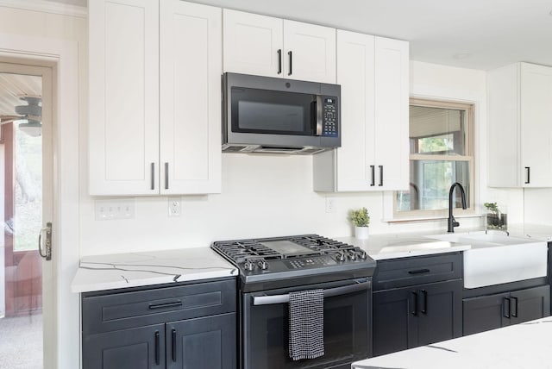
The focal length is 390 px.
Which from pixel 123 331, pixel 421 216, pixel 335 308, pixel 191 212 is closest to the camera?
pixel 123 331

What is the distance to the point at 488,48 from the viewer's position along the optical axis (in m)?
3.01

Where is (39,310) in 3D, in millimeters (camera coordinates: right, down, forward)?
(-1389, 741, 2291)

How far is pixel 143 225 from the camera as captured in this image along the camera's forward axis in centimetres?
240

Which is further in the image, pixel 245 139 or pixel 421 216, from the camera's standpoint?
pixel 421 216

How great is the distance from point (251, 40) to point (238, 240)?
127 centimetres

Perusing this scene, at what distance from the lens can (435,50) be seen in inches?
120

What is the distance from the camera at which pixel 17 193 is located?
7.41ft

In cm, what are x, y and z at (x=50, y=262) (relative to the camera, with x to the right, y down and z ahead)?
(-133, 46, 230)

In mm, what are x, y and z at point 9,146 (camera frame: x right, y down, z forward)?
(-1535, -216, 2246)

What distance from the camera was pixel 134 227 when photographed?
7.79ft

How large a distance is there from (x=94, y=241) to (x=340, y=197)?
171cm

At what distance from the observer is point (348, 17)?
2.46 meters

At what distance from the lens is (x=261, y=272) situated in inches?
75.4

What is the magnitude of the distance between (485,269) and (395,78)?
1.45 metres

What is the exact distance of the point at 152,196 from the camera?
7.83ft

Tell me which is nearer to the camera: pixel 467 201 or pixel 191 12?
pixel 191 12

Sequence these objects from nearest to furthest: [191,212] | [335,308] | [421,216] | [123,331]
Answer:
[123,331] → [335,308] → [191,212] → [421,216]

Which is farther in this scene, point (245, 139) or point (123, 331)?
point (245, 139)

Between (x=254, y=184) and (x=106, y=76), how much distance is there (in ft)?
3.73

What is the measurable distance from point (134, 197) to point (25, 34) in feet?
3.51

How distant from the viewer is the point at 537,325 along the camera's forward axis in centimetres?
115

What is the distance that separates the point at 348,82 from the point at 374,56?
292 mm
